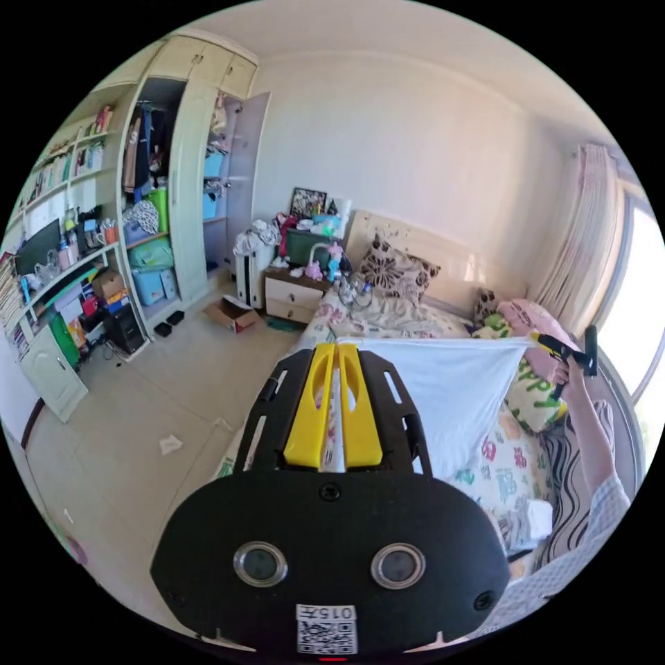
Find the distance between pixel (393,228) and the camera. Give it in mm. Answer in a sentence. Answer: Measured from the camera, pixel (393,228) is 1681mm away.
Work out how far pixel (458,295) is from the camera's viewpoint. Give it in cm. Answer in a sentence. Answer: From where the picture was taken, pixel (458,295) is about 183.4cm away.
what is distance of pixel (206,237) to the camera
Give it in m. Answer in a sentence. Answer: Pixel (206,237) appears at a camera distance of 1.930m.
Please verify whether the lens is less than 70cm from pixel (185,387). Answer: nope
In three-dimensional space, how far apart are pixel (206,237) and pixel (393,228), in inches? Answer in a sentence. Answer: Between pixel (206,237) and pixel (393,228), the distance is 87.6in.
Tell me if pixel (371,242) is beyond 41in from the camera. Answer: yep
